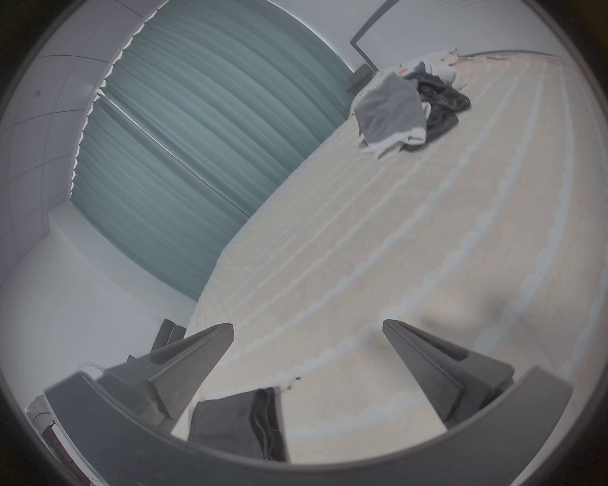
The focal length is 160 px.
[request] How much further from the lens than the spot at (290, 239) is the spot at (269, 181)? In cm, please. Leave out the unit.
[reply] 105.7
